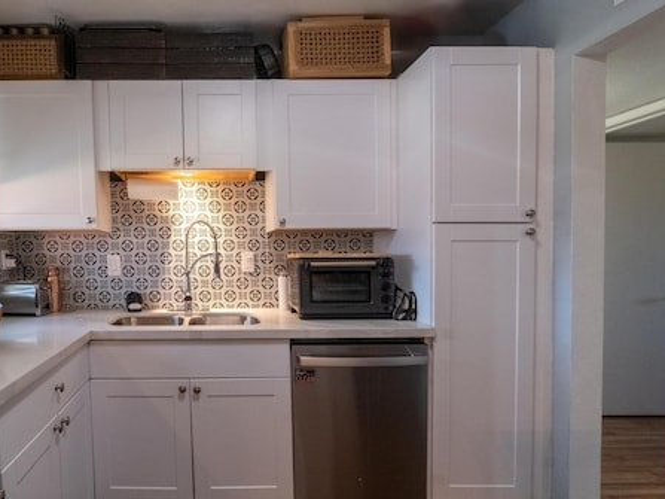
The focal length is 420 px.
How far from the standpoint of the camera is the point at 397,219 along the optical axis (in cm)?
214

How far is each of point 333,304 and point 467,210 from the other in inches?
29.8

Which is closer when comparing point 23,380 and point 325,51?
point 23,380

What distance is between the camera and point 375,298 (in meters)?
2.01

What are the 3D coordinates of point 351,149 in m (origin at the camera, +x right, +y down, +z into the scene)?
(0.10, -0.50, 2.10)

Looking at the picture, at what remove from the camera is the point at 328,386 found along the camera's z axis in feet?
6.03

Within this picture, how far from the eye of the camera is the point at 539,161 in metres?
1.80

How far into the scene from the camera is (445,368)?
182cm

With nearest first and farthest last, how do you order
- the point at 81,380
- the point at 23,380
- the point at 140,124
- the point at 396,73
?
the point at 23,380 < the point at 81,380 < the point at 140,124 < the point at 396,73

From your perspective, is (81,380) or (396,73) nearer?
(81,380)

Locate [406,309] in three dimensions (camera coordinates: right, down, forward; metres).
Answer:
(0.36, 0.29, 2.00)

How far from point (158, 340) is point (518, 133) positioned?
71.7 inches

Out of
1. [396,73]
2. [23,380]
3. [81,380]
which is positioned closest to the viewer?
[23,380]

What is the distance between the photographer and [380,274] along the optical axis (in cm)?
200

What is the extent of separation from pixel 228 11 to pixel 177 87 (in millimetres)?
438

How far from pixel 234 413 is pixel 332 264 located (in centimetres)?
80

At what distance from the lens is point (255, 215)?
8.07 feet

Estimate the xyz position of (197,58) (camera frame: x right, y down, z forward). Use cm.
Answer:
(-68, -96, 213)

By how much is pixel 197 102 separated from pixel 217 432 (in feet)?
5.18

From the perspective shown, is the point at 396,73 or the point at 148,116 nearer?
the point at 148,116

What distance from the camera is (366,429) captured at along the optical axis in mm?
1837

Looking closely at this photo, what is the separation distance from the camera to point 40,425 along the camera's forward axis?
1.44m

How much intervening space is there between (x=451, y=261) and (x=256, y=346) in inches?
36.9
